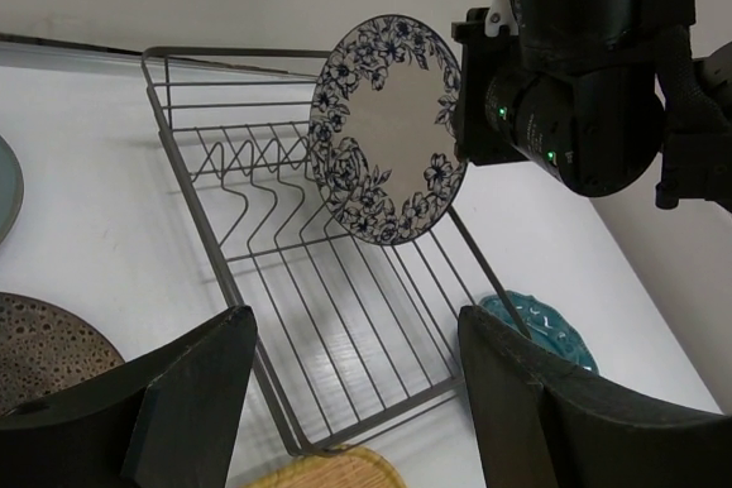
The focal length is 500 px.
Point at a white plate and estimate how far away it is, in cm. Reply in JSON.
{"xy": [388, 173], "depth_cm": 48.5}
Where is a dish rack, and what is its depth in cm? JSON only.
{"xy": [358, 316], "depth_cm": 53.3}
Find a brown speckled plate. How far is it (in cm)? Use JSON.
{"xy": [29, 348], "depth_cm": 38.1}
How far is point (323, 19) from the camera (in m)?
0.658
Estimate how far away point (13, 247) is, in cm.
42.3
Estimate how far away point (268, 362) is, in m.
0.445
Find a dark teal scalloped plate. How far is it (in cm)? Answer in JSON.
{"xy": [551, 331], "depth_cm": 62.4}
